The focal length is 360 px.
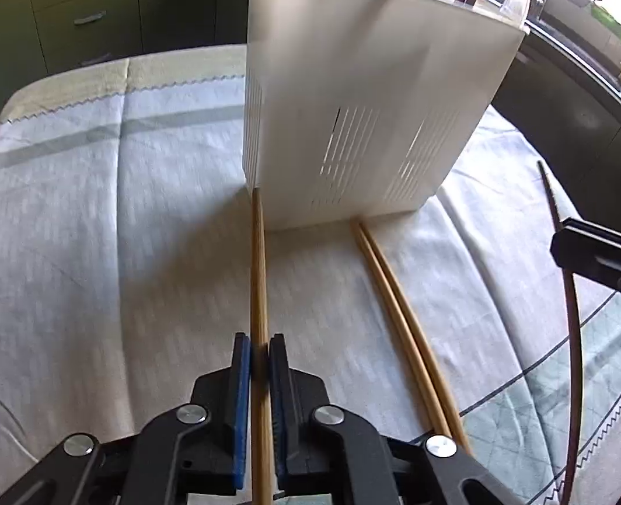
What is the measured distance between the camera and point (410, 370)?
19.3cm

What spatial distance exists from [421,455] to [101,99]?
359mm

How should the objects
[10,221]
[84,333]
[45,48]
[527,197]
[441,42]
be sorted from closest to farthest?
[441,42] → [84,333] → [10,221] → [527,197] → [45,48]

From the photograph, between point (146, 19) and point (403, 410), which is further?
point (146, 19)

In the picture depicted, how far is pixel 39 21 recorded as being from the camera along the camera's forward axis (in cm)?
89.3

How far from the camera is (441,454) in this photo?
66mm

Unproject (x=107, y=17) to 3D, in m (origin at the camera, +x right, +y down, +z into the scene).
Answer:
(-0.823, -1.026, 1.110)

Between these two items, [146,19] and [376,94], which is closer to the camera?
[376,94]

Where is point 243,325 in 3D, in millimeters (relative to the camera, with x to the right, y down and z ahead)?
(-36, 39, 187)

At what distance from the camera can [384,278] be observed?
218 mm

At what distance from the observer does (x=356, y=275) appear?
22.0 cm

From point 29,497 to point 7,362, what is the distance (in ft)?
0.506

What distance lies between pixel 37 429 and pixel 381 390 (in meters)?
0.185

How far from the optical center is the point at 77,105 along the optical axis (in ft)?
0.879

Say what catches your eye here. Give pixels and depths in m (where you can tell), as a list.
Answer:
- white slotted utensil holder (372, 108): 0.159 m
- light wooden chopstick (259, 271)
- pale patterned cloth (86, 254): 0.189 m

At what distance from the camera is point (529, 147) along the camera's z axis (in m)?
0.371

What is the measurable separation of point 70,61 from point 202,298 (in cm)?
160.4

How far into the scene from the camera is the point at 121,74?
30.6 cm
